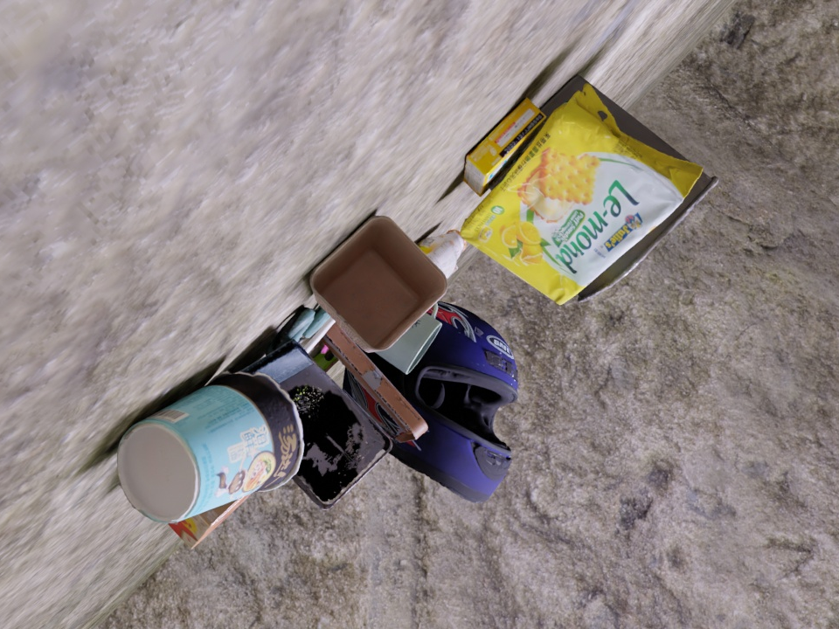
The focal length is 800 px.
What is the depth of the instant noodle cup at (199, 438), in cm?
63.5
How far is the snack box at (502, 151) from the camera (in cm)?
87.5
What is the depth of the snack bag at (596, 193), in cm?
87.1
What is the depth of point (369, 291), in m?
0.672
